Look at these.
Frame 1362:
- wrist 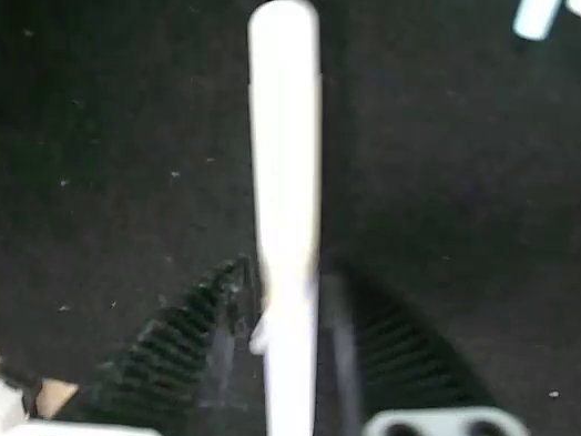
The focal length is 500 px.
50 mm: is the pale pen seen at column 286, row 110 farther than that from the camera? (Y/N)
Y
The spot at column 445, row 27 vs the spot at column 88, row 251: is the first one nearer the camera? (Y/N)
Y
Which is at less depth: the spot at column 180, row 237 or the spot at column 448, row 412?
spot at column 448, row 412
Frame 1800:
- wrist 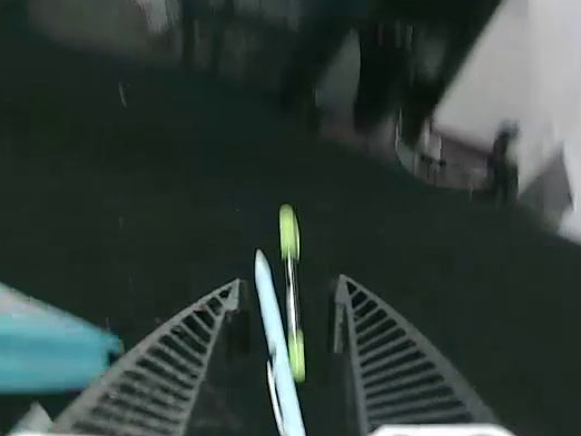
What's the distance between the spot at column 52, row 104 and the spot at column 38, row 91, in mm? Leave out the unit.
21
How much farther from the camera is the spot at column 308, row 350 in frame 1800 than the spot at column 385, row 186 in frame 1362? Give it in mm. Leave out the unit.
238
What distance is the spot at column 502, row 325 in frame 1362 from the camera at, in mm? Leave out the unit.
146
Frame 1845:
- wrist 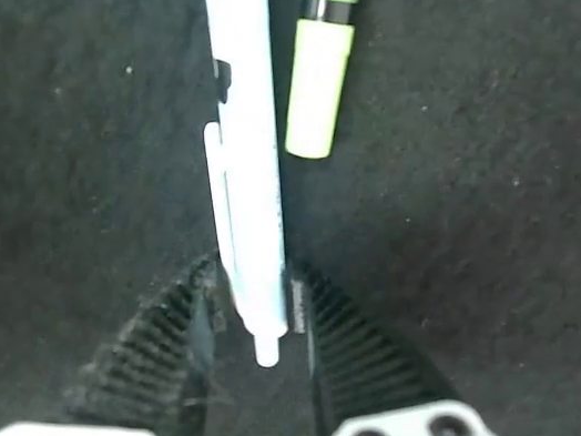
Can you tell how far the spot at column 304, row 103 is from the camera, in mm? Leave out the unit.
98
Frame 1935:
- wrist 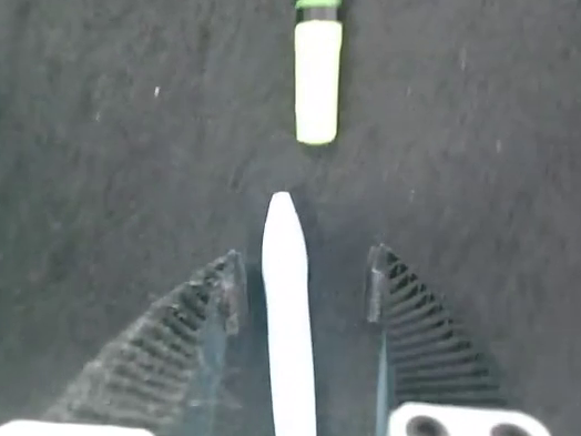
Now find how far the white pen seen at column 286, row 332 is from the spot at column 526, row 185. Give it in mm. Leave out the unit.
74
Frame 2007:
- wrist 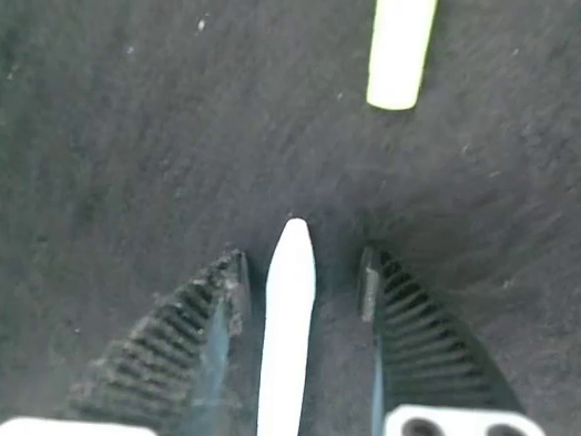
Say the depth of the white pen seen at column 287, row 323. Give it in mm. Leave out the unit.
121
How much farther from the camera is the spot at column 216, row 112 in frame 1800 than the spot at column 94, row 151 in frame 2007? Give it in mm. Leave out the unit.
373
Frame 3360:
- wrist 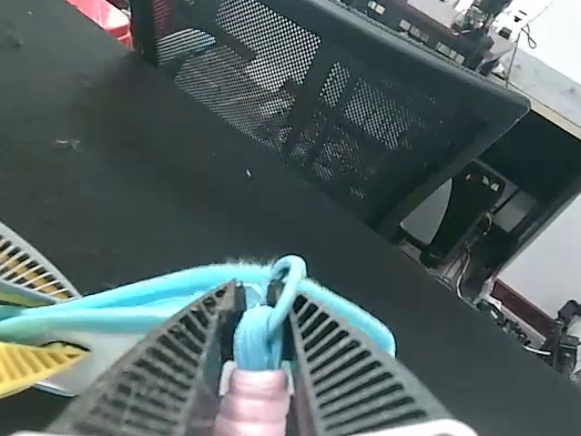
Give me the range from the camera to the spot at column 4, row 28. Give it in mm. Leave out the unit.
569
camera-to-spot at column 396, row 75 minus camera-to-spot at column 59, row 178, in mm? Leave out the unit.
88
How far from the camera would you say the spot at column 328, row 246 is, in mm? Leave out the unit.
488
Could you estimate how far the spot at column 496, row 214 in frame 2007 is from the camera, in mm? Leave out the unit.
113
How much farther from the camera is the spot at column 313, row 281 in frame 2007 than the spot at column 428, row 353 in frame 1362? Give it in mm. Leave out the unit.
24
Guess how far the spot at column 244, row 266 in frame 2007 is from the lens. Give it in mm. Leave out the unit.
118
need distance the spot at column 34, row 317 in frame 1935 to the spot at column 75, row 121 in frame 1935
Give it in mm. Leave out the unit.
53
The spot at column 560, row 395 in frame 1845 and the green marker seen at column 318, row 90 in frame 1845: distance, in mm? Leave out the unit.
108
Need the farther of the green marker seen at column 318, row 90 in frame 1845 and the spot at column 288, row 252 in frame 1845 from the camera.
spot at column 288, row 252 in frame 1845
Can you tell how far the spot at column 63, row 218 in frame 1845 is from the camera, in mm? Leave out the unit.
117
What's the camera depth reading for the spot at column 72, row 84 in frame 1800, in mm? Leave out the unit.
469
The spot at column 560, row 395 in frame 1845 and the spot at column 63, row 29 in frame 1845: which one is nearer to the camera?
spot at column 63, row 29 in frame 1845
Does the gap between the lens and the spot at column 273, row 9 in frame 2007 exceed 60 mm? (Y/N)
Y
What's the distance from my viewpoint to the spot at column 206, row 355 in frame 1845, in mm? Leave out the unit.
106
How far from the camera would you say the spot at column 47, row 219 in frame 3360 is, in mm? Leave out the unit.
395
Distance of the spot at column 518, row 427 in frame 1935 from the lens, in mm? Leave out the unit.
77
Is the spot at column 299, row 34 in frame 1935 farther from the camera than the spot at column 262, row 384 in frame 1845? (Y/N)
N
